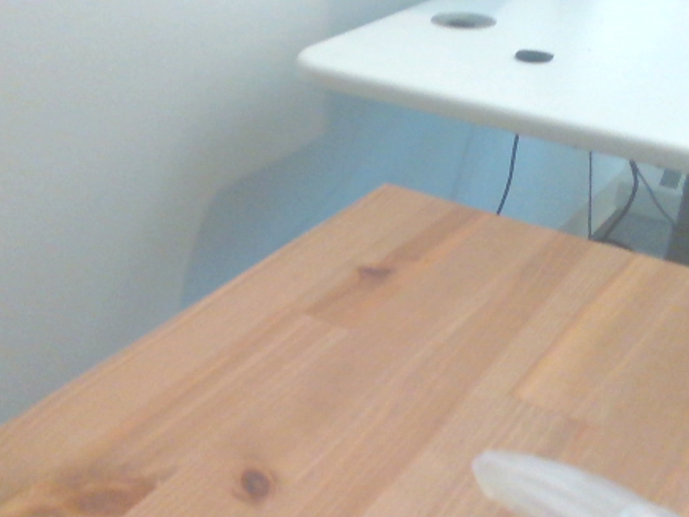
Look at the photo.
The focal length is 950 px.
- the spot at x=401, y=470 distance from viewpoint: 41.8 centimetres.
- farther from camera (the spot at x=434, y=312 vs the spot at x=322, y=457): The spot at x=434, y=312.
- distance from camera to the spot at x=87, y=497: 40.0 centimetres.
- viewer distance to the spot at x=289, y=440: 43.4 centimetres.
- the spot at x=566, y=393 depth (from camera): 47.0 centimetres.
